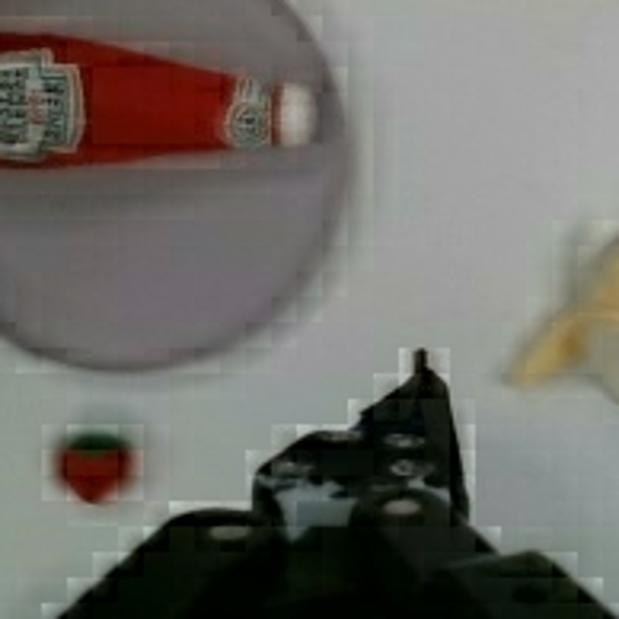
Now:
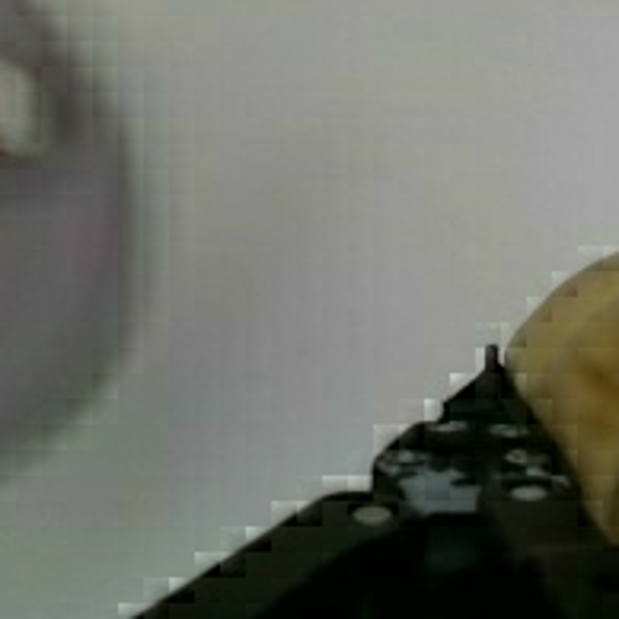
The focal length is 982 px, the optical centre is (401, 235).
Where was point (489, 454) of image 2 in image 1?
on the gripper
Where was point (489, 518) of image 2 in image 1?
on the gripper
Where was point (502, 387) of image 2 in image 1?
on the gripper
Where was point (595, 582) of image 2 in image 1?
on the gripper
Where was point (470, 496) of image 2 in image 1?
on the gripper
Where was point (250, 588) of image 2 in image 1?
on the gripper
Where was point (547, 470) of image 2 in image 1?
on the gripper
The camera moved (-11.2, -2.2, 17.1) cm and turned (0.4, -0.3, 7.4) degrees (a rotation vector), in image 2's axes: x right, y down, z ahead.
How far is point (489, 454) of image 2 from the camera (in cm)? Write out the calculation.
Same point in image 1: it moves with the camera, so can't triangulate
Depth by eye ≈ 13.1 cm
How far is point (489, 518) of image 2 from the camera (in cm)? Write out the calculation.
Same point in image 1: it moves with the camera, so can't triangulate
Depth by eye ≈ 10.8 cm
